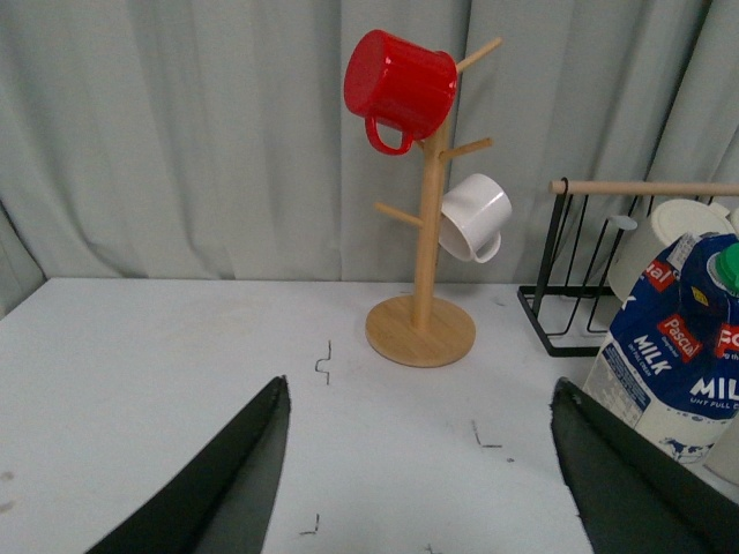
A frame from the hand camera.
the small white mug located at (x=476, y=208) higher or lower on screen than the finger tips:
Higher.
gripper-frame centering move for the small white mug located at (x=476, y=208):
Right 3.8 in; down 3.7 in.
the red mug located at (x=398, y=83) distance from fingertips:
11.5 in.
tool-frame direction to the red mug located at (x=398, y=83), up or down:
Up.
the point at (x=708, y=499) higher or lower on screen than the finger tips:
Lower.
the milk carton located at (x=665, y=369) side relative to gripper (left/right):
Right.
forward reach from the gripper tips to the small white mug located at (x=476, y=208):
14.1 in.
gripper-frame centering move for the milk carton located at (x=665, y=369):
Right 7.4 in; down 5.2 in.
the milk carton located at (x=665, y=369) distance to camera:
11.9 in.
